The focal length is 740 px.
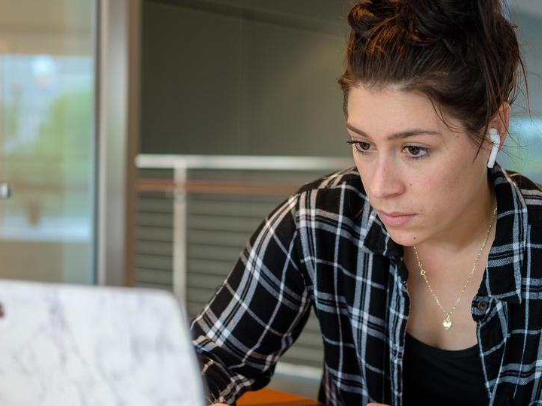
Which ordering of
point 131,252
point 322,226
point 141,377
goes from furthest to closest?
point 131,252
point 322,226
point 141,377

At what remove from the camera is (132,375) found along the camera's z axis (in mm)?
445

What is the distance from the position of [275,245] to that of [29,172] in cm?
123

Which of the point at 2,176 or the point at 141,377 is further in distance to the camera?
the point at 2,176

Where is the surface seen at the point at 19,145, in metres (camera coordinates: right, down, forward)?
(-0.71, -0.16, 2.12)

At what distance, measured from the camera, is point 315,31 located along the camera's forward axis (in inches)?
108

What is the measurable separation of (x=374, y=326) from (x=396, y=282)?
0.08 metres

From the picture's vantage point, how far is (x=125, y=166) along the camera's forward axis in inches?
95.7

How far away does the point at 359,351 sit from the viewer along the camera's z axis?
1153 millimetres

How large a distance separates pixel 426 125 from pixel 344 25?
11.4 inches

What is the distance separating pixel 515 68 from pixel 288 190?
2084 mm

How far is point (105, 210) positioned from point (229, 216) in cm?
141

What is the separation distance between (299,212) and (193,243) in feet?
9.63

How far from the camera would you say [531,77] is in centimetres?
215

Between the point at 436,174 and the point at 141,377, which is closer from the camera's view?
the point at 141,377

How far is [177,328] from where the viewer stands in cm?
43

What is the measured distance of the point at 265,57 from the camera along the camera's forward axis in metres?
3.14

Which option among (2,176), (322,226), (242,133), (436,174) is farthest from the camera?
(242,133)

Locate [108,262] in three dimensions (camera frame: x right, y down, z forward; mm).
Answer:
(-530, 195, 2438)

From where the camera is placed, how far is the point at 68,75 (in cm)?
228

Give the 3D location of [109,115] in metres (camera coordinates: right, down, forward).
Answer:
(-0.52, -0.28, 2.40)

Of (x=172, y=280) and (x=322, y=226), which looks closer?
(x=322, y=226)

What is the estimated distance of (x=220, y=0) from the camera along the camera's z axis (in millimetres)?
3353
